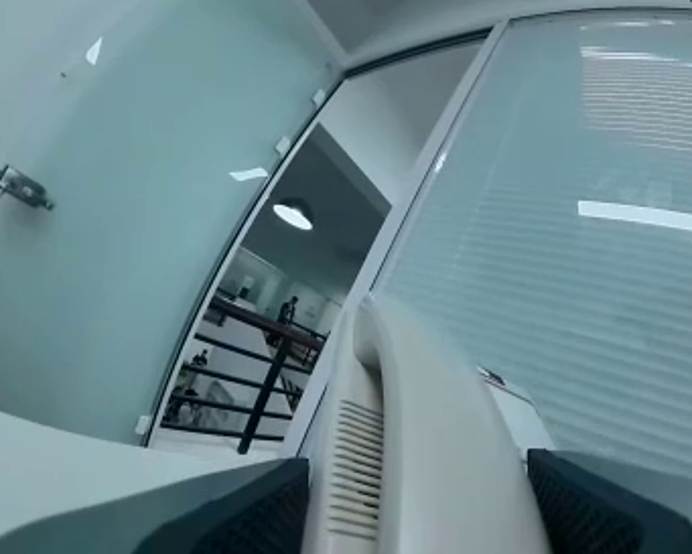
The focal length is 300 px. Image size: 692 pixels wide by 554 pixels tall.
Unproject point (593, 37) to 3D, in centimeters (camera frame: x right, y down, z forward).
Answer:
(71.5, -78.3, 62.3)

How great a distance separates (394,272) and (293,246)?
3839 millimetres

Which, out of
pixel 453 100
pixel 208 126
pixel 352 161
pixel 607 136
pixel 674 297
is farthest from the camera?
pixel 352 161

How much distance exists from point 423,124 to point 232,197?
1763 mm

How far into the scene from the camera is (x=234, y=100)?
50.55 inches

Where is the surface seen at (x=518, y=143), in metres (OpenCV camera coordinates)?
(0.403, -0.338, 0.636)

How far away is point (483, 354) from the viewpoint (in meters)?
0.48

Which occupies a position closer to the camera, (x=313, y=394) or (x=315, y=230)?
(x=313, y=394)

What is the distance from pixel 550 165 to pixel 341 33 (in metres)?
1.75

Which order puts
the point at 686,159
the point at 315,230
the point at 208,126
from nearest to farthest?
1. the point at 686,159
2. the point at 208,126
3. the point at 315,230

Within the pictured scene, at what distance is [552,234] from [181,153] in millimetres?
1345

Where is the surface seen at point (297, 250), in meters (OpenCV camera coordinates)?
(-0.697, -0.376, 4.433)

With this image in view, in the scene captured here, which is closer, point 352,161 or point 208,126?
point 208,126

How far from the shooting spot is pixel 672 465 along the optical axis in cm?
21.9

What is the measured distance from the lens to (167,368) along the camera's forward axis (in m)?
1.29

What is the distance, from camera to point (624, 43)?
0.54 meters

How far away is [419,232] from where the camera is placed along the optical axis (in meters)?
0.71

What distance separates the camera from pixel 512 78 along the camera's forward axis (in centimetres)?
75.4

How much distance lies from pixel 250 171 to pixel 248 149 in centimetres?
10.2

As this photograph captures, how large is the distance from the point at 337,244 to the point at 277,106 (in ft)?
9.41

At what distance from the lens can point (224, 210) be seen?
1.36 m

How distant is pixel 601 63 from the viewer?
0.57 meters

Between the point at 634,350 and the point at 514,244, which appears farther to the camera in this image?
the point at 514,244
